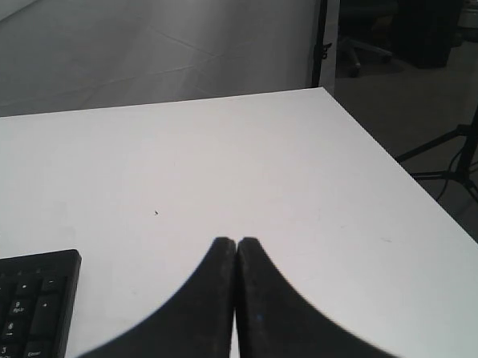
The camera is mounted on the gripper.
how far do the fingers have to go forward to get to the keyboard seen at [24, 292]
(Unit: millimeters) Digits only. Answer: 146
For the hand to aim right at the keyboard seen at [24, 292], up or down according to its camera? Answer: down
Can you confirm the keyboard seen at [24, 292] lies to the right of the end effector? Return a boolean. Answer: false
